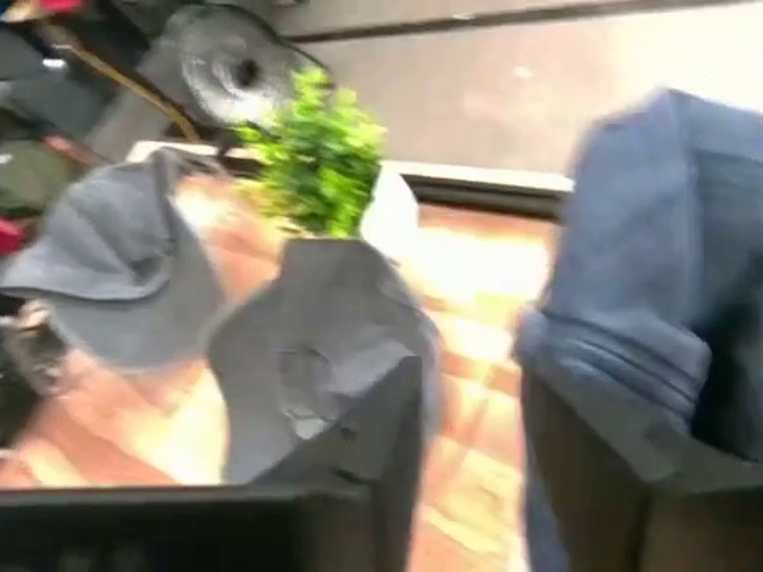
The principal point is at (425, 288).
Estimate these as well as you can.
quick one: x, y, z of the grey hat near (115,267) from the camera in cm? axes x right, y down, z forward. [-34.3, -2.3, 54.7]
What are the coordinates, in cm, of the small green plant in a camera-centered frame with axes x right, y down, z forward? [-8.4, -10.0, 36.6]
